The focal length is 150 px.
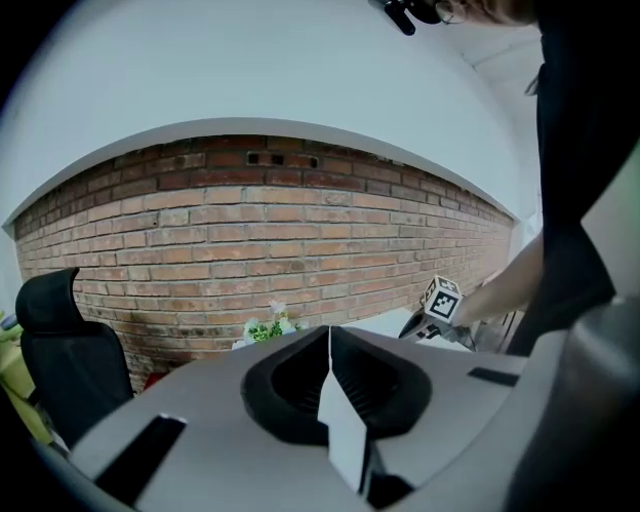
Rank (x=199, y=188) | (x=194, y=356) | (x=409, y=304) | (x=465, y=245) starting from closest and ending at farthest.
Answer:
(x=199, y=188)
(x=194, y=356)
(x=409, y=304)
(x=465, y=245)

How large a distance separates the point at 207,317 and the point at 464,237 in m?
1.506

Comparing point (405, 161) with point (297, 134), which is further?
point (405, 161)

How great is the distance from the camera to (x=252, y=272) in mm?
497

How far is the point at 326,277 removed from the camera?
0.580 meters

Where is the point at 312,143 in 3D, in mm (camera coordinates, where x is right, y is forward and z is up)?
(-28, 458, 387)

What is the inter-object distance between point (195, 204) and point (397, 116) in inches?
28.28

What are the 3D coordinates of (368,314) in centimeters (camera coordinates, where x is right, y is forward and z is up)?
(22.8, 68.5, -27.7)

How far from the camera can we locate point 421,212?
663 mm

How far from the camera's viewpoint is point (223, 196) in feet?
1.384

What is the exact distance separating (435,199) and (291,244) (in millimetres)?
771

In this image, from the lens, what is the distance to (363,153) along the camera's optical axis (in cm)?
51.6

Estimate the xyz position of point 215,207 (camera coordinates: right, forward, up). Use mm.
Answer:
(-326, 422, 149)

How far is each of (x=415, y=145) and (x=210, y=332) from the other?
1.017m

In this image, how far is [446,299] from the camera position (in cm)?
27.2

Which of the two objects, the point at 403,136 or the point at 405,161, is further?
the point at 405,161

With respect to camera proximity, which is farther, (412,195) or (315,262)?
(412,195)

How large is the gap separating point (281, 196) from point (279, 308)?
1.155 ft

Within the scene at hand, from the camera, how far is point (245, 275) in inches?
19.35

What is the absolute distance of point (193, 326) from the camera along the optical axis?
46.5 cm

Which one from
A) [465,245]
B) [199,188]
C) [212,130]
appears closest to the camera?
[212,130]

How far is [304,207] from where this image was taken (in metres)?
0.503

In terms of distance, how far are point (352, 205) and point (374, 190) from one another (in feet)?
0.402
